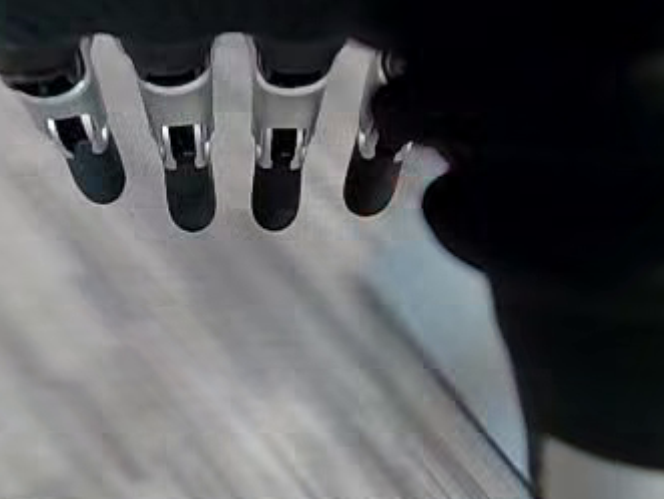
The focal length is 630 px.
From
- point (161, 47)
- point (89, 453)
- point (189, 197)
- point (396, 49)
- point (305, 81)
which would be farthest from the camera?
point (89, 453)

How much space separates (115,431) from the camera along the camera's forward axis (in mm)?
551

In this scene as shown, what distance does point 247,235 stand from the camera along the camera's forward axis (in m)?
0.669

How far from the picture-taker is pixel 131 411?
56.2cm

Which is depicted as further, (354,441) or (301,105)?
(354,441)

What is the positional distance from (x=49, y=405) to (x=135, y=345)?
0.317 ft

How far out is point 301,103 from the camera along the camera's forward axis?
14.6 cm

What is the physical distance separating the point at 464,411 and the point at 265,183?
1.842 ft

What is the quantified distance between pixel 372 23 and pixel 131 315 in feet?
1.852

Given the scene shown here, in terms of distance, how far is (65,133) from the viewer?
0.472 feet

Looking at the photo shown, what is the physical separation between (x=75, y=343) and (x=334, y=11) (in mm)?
558

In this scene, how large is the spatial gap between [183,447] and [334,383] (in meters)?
0.168

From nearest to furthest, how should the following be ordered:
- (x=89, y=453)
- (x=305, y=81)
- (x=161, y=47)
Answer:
1. (x=161, y=47)
2. (x=305, y=81)
3. (x=89, y=453)

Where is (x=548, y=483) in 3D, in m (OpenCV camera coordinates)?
(0.029, 0.032, 0.088)

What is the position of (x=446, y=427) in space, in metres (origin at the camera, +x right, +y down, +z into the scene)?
(0.119, 0.190, 0.671)

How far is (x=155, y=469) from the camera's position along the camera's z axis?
55.1 cm

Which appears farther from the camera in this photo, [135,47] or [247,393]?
[247,393]

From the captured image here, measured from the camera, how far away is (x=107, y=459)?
0.540m

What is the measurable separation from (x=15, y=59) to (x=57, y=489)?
51.9 centimetres

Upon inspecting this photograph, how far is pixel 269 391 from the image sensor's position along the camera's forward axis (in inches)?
24.22

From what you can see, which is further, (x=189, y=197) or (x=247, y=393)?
(x=247, y=393)

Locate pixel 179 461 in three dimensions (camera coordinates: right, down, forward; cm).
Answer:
(-14.3, 20.0, 56.2)

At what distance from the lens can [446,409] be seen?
0.680 meters
